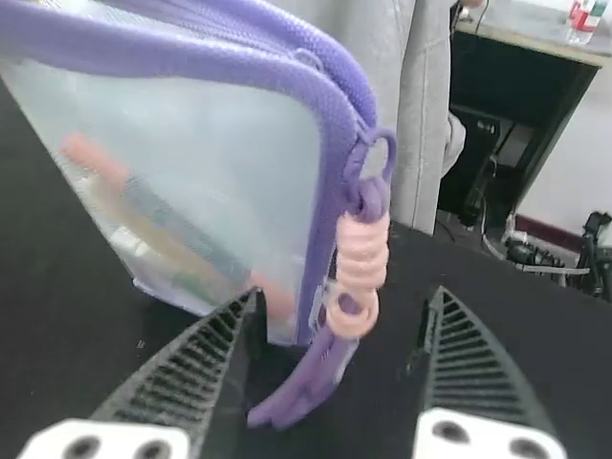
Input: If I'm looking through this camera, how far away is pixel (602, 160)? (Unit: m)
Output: 1.499 m
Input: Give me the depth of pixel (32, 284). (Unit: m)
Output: 0.293 m
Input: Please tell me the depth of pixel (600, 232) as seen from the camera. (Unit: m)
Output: 1.527 m
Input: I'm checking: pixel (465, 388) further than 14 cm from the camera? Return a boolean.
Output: False
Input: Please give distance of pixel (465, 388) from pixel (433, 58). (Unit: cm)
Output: 51.2 cm
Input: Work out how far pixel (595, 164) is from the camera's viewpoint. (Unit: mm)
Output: 1522 mm
